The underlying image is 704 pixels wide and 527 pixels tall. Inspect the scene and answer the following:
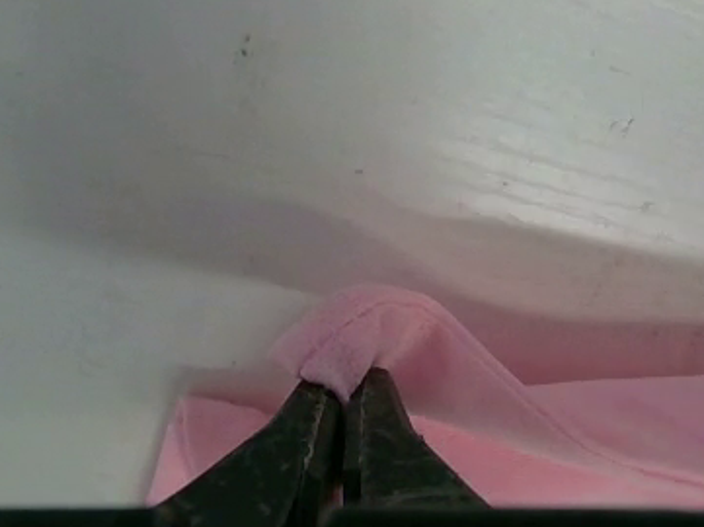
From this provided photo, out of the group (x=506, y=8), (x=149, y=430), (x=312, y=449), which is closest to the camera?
(x=312, y=449)

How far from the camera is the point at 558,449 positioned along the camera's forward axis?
184mm

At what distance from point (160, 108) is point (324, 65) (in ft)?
0.10

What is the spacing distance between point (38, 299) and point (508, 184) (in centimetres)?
10.3

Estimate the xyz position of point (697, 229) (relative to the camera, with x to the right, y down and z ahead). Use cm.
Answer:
(7.3, -0.7, 16.0)

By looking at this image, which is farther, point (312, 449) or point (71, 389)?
point (71, 389)

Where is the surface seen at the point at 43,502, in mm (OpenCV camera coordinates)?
(-80, 62, 198)

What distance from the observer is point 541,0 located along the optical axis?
5.43 inches

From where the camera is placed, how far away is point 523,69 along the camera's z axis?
5.66 inches

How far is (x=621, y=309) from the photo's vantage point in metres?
0.17

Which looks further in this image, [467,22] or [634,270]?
[634,270]

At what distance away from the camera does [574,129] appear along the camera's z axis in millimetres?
149

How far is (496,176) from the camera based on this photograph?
15.4 cm

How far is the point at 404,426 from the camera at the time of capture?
10.9cm

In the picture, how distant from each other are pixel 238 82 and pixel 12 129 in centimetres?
4.5

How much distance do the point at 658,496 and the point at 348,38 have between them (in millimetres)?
136

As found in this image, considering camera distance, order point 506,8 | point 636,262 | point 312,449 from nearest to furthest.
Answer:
point 312,449 → point 506,8 → point 636,262

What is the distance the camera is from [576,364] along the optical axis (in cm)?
17.7

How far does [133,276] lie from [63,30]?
51mm

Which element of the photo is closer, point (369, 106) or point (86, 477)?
point (369, 106)

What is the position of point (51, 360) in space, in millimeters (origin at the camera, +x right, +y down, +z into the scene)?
(-68, 22, 175)

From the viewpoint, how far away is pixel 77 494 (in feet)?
0.64
